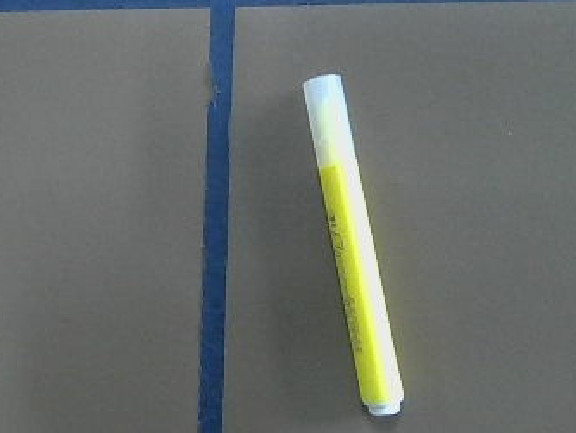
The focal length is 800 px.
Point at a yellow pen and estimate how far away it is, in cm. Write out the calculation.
Location: (328, 116)
Opposite edges: (318, 76), (386, 414)
Apparent span = √((386 - 318)² + (414 - 76)²) = 345 px
True span ≈ 13.3 cm
Depth = focal length · true span / apparent span = 800 · 13.3 / 345 = 30.8 cm
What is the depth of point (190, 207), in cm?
33.3
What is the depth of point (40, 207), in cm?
34.3
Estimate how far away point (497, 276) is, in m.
0.312
